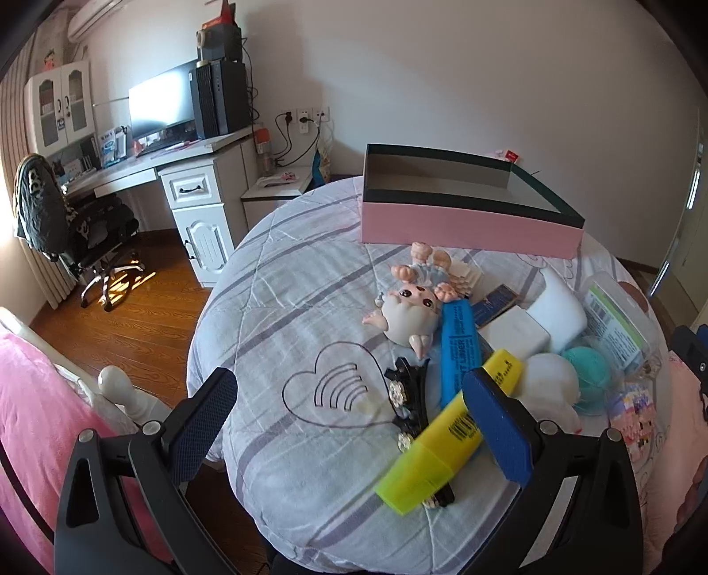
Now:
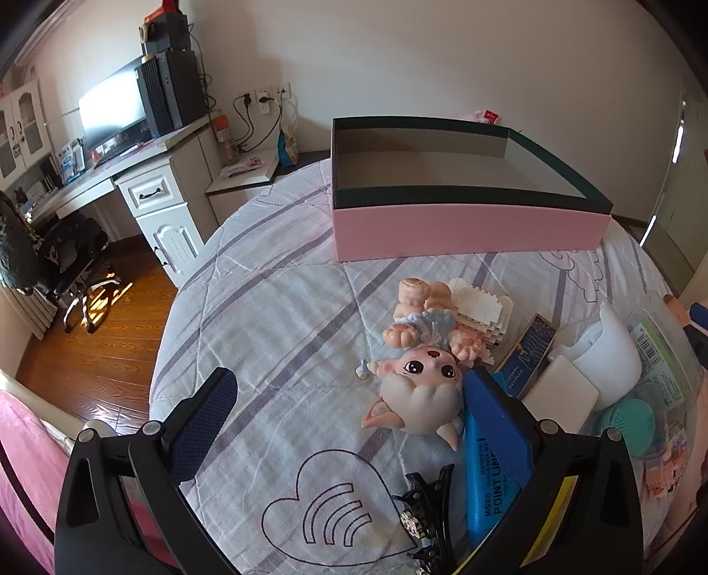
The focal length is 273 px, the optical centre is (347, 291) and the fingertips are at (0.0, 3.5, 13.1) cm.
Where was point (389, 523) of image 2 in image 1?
[380, 396]
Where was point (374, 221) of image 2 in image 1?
[390, 214]
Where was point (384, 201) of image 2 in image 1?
[402, 201]
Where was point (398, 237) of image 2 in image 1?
[409, 229]
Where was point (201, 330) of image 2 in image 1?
[256, 269]
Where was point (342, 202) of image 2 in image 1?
[370, 198]
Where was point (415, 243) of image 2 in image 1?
[421, 235]
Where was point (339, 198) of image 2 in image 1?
[368, 195]
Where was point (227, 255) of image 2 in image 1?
[278, 229]
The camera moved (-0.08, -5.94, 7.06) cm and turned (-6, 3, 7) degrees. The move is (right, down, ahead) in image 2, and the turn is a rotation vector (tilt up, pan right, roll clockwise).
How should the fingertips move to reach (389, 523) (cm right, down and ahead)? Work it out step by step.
Same point in image 1: (380, 396)
Lens distortion: too large to triangulate
Depth ≈ 8.7 cm
Right of the camera ≈ 1.9 cm
Down from the camera ≈ 10.3 cm
Offset = (right, down, depth) - fingertips = (1.9, 10.3, 8.7) - (0.0, 3.5, 13.1) = (1.9, 6.8, -4.4) cm
If I closed now, would that point be between the fingertips? no
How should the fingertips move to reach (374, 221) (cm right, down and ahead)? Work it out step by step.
Same point in image 1: (390, 214)
Lens distortion: too large to triangulate
Depth ≈ 18.2 cm
Right of the camera = (x - centre x) · depth / focal length = (374 - 347) · 18.2 / 273 = 1.8 cm
Down from the camera = (y - centre y) · depth / focal length = (221 - 291) · 18.2 / 273 = -4.7 cm
Offset = (right, down, depth) - fingertips = (1.8, -4.7, 18.2) - (0.0, 3.5, 13.1) = (1.8, -8.2, 5.1) cm
If I closed now, would that point be between the fingertips? no
